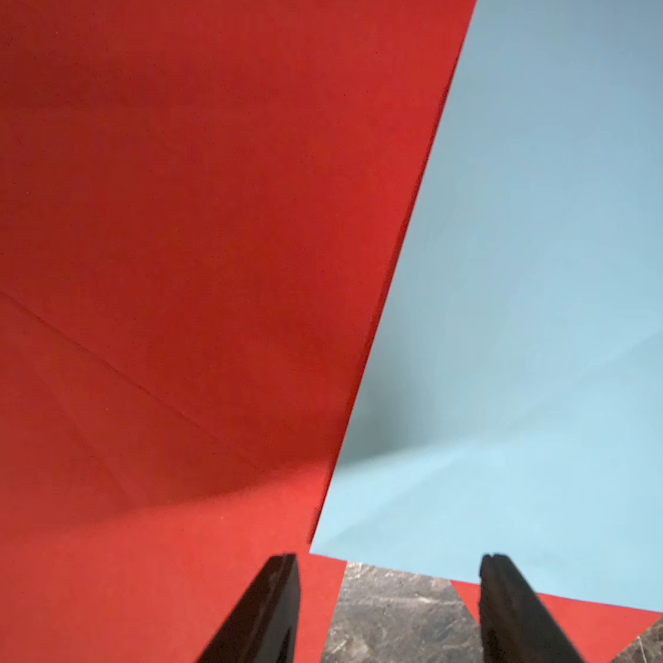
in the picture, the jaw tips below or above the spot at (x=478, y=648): above
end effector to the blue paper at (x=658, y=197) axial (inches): 3
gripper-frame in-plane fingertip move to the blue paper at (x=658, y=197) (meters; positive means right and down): 0.09, -0.07
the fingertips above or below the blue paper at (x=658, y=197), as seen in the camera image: below
